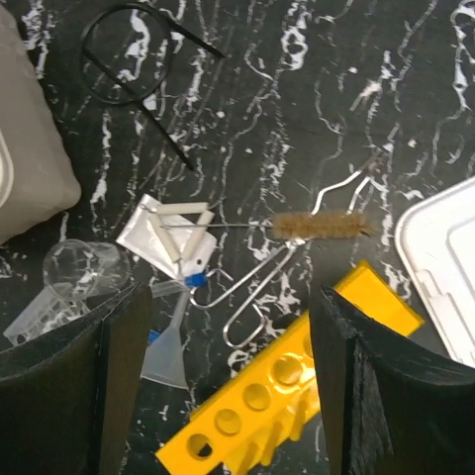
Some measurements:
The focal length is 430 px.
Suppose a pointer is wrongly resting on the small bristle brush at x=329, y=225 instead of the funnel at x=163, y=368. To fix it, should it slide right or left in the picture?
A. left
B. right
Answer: A
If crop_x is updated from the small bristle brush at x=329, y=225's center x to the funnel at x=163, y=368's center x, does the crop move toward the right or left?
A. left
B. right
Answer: A
